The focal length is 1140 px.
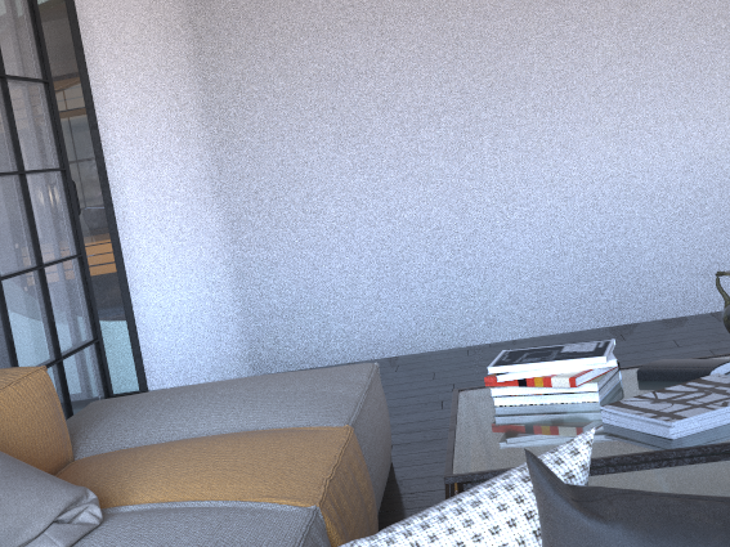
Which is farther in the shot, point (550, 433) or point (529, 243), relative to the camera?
point (529, 243)

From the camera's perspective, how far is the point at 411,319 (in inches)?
228

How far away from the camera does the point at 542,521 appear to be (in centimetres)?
87

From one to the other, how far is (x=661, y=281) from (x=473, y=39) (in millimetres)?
1480

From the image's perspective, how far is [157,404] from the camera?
3360 millimetres

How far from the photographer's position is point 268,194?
19.0 feet

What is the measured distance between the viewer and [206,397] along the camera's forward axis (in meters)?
3.35

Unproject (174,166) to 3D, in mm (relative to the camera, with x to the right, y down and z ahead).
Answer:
(-978, -548, 5819)

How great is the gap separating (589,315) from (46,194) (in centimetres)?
269

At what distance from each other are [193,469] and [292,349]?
3385 millimetres

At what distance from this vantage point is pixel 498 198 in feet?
18.6

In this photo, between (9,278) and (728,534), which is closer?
(728,534)

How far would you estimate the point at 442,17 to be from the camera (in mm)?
5604

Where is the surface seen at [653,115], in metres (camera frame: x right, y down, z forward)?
(1.36, -0.75, 5.56)

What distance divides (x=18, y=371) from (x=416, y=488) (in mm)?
1279

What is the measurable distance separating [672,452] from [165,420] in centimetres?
156

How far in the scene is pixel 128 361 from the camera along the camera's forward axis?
5988 millimetres

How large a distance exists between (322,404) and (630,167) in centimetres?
292

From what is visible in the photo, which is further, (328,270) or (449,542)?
(328,270)

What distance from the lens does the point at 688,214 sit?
5.60 m

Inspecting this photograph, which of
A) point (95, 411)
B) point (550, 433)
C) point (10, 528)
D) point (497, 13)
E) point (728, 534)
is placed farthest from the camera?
point (497, 13)

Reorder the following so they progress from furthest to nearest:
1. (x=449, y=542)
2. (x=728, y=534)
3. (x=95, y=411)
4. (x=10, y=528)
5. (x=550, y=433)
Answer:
(x=95, y=411) > (x=550, y=433) > (x=10, y=528) > (x=449, y=542) > (x=728, y=534)

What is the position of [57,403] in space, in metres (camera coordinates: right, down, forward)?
(-0.82, 0.35, 2.98)
